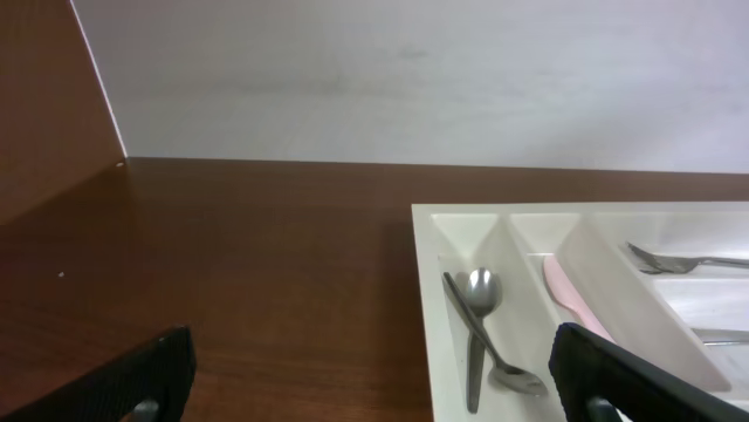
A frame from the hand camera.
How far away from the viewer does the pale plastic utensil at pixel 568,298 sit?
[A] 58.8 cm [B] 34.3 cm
B
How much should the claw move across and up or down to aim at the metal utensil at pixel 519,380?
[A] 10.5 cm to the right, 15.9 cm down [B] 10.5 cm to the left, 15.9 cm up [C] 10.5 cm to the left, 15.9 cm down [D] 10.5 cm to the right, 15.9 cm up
A
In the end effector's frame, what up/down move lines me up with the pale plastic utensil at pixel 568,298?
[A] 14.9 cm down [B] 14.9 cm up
A
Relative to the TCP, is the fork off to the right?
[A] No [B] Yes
B
